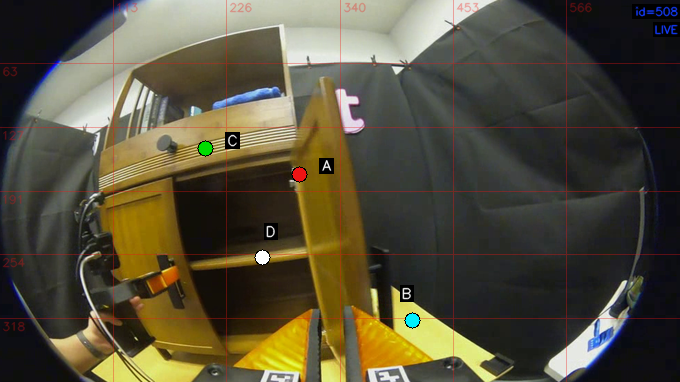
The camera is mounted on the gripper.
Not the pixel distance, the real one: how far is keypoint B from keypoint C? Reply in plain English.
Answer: Roughly 83.1 cm.
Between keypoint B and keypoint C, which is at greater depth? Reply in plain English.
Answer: Keypoint B, by depth.
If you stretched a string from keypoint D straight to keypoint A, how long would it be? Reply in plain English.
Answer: Just about 23.0 cm.
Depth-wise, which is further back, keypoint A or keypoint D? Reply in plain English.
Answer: I'd go with keypoint D.
